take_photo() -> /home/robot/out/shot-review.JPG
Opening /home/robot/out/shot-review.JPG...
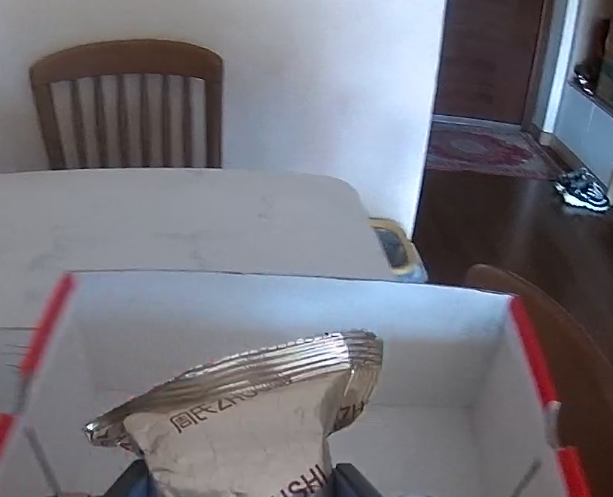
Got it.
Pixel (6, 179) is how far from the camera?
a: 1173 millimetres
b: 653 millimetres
b
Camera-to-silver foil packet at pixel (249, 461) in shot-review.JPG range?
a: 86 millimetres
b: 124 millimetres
b
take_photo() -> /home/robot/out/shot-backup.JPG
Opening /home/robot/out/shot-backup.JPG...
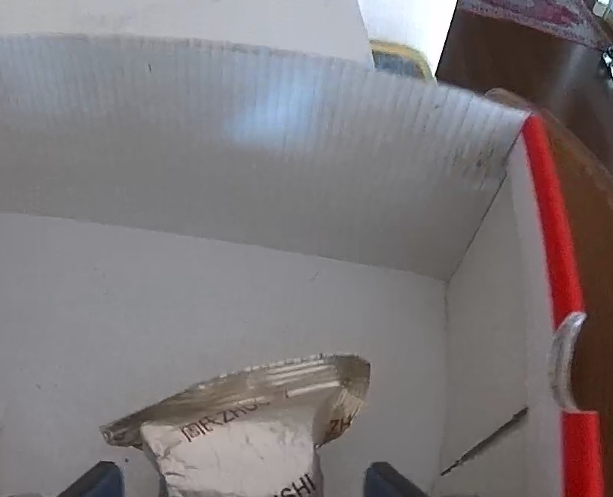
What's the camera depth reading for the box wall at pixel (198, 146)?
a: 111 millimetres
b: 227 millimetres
b
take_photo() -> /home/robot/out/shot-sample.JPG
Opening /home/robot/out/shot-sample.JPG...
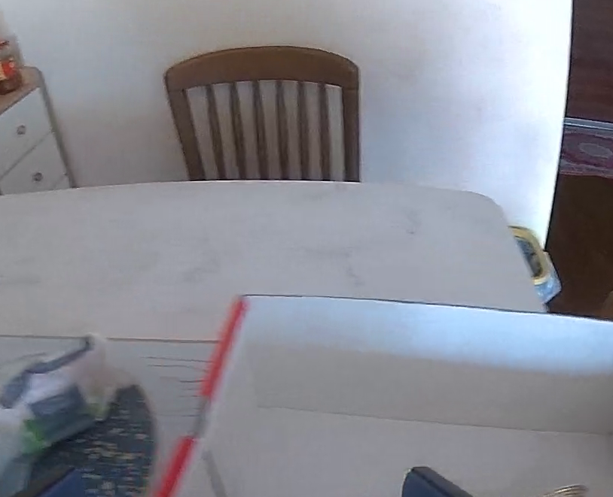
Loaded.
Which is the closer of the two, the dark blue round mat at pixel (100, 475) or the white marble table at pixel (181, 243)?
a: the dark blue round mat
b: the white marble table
a
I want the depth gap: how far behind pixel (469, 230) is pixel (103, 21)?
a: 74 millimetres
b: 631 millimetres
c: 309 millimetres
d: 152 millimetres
b
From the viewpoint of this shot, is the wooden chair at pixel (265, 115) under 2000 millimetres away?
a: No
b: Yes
b
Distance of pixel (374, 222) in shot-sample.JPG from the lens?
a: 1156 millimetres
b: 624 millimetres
b
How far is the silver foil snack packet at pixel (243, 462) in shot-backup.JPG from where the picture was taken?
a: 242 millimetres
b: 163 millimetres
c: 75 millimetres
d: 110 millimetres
b
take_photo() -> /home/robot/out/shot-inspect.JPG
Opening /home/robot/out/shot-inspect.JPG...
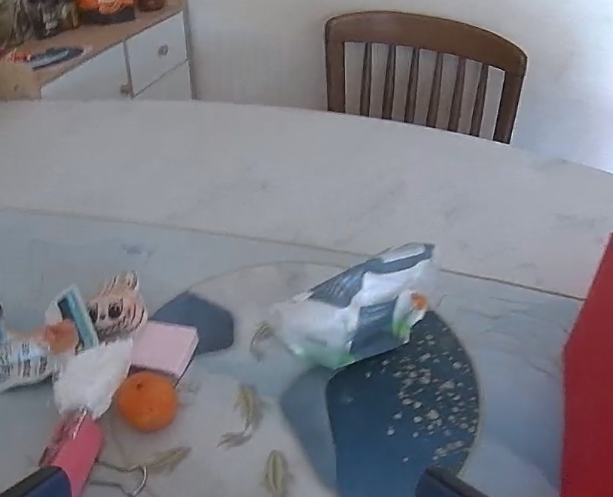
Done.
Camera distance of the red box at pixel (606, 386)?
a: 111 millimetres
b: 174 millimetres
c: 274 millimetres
c
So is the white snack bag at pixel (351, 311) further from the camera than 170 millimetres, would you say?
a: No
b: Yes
b
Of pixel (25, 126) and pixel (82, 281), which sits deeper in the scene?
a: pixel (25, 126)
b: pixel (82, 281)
a
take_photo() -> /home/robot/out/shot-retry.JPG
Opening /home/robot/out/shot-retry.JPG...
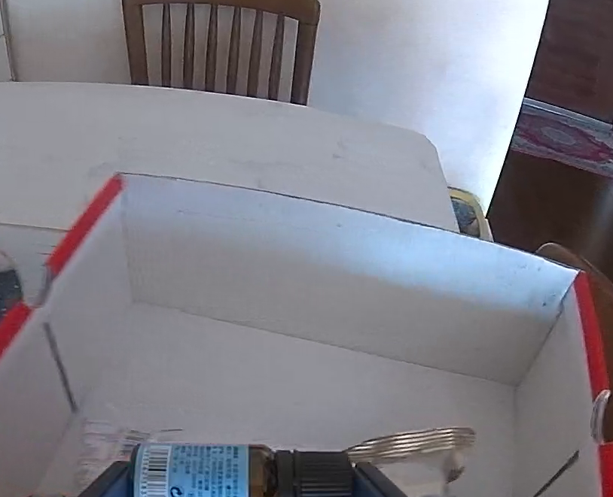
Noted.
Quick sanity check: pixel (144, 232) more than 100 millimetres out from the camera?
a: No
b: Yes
b
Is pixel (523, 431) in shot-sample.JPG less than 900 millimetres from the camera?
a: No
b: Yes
b
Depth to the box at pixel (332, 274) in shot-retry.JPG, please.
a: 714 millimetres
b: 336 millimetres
b
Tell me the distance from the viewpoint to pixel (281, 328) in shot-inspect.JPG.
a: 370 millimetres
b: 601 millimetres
a
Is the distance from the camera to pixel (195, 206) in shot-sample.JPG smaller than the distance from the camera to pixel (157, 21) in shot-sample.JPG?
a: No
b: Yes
b
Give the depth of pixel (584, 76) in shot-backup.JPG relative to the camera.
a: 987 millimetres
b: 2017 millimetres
b
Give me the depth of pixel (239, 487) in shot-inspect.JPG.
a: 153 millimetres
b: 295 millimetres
b
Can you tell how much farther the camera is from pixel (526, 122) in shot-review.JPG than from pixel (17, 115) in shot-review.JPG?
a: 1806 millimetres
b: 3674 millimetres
a
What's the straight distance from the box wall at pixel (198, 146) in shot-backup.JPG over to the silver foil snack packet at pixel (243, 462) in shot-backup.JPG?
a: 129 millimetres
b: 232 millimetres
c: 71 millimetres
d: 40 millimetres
a
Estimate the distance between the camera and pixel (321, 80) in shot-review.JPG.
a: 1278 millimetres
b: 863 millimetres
a
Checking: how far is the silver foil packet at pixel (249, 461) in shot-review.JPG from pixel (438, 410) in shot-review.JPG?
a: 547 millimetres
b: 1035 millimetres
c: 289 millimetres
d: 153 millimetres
c
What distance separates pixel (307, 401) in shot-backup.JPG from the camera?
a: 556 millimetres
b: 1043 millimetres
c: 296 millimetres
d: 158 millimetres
d
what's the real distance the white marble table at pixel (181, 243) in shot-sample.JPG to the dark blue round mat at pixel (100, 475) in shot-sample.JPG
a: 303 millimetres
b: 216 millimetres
a
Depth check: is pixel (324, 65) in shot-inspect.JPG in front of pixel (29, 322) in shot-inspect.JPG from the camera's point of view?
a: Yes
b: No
b
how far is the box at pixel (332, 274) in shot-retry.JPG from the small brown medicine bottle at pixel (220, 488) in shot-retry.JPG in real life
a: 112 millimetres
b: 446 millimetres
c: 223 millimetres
c
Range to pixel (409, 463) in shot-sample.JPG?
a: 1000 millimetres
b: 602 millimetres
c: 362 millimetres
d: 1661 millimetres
c
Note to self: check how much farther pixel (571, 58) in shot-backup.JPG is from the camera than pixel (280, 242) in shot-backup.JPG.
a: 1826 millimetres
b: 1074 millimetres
a
